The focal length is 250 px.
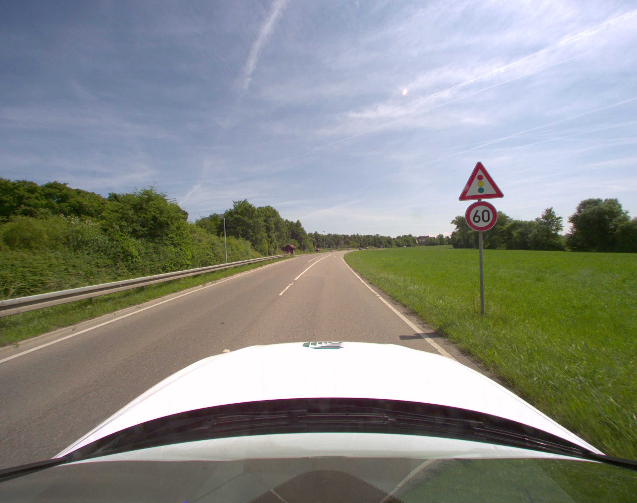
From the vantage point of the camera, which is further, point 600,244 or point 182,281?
point 600,244

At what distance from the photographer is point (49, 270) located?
31.4ft

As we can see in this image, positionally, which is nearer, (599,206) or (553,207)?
(599,206)

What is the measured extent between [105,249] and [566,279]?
20622 millimetres

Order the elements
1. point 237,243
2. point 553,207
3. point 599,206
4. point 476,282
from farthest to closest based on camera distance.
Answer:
point 553,207
point 599,206
point 237,243
point 476,282

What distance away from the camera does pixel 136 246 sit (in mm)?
14209

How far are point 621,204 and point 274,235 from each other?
86.7 metres

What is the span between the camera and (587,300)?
5.71 meters

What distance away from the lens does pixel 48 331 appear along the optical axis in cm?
488

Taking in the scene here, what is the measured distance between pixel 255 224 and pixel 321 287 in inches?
1419

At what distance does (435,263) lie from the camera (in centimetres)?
2010

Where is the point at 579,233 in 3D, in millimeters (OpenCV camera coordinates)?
(68547, -4541, 64108)

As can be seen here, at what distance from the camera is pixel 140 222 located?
14946 millimetres

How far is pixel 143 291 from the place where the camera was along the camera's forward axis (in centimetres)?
842

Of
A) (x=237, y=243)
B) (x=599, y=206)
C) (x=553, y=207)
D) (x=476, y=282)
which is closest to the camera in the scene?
(x=476, y=282)

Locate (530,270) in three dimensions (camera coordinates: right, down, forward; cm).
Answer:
(1080, 94, 1245)

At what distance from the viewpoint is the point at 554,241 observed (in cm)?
7628

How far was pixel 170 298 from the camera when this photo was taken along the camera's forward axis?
8.34 metres

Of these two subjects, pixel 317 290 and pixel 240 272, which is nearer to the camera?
pixel 317 290

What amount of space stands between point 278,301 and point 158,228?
43.3 feet

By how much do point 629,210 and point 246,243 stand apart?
87.5 meters

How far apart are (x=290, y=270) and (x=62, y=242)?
12119mm

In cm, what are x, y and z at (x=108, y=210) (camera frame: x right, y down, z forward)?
(-1435, -274, 1676)
